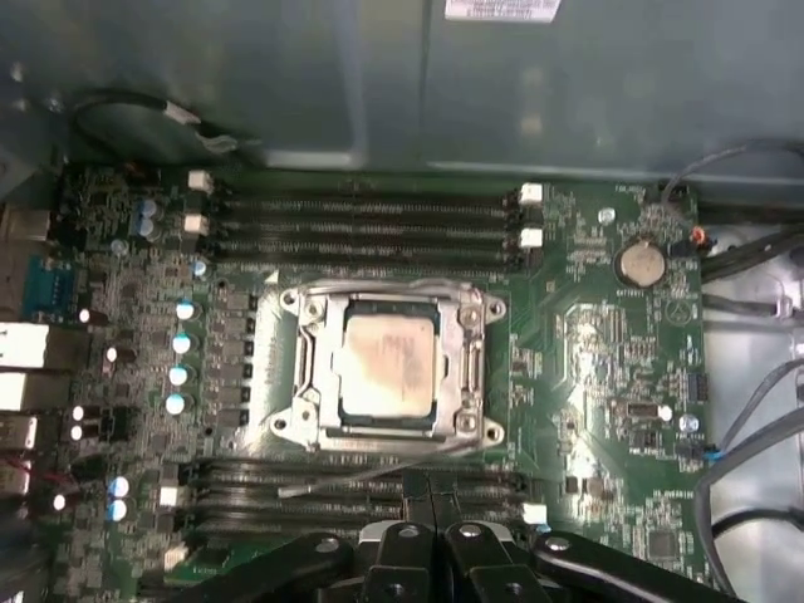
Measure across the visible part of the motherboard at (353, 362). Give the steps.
Real size: about 16.2 cm
Endpoints: (353, 175), (353, 538)
Size in the image = 538 - 175 = 363 px
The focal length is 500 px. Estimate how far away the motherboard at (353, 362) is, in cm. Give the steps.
Depth = focal length * real size / size in the image = 500 * 16.2 / 363 = 22.3 cm
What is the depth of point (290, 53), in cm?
16.0
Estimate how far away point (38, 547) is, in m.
0.210
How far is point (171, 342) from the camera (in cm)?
22.5
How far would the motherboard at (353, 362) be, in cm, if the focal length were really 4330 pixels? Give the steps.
Depth = focal length * real size / size in the image = 4330 * 16.2 / 363 = 193.2 cm
